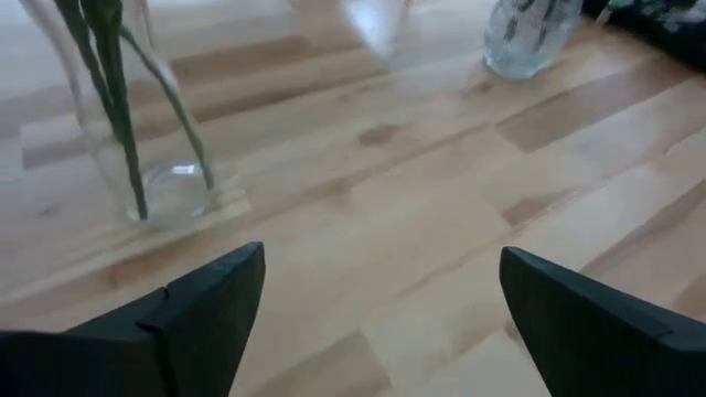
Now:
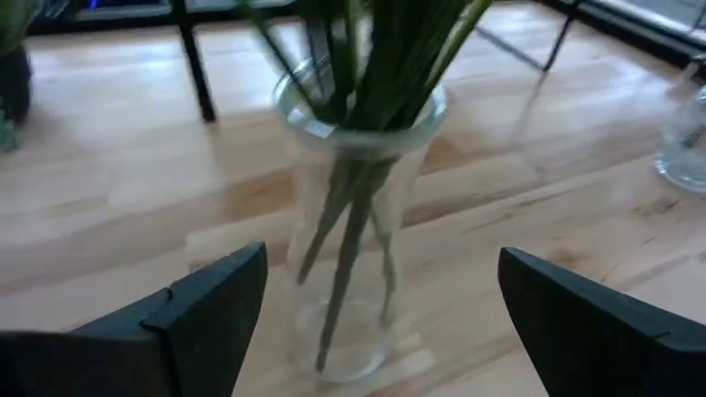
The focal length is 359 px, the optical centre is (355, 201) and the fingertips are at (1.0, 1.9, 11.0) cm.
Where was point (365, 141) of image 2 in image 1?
out of view
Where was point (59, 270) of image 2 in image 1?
out of view
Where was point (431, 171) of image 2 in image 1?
[281, 63]
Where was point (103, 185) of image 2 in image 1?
out of view
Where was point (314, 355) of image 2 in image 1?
[136, 209]
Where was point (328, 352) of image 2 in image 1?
[147, 206]
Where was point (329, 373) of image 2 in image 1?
[155, 221]
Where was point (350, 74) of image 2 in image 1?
out of view
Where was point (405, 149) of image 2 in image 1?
out of view
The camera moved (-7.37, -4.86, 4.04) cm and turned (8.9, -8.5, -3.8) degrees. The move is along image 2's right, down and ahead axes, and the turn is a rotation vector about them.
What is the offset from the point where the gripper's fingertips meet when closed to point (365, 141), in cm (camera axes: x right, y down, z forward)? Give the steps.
In image 1: out of view, so can't triangulate
Estimated depth ≈ 9.8 cm
Right of the camera = (x − centre x) × depth / focal length = (365 − 355) × 9.8 / 359 = 0.3 cm
Down from the camera = (y − centre y) × depth / focal length = (141 − 201) × 9.8 / 359 = -1.6 cm
Offset = (right, down, depth) − fingertips = (0.3, -1.6, 9.8) − (1.0, 1.9, 11.0) = (-0.7, -3.5, -1.2) cm
If I closed now, would that point be between the fingertips? no
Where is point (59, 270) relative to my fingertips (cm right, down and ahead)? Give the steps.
In image 1: out of view, so can't triangulate
Estimated depth ≈ 20.9 cm
Right of the camera ≈ -17.5 cm
Down from the camera ≈ 4.1 cm
Offset = (right, down, depth) − fingertips = (-17.5, 4.1, 20.9) − (1.0, 1.9, 11.0) = (-18.5, 2.2, 9.9) cm
If I closed now, would that point be between the fingertips? no
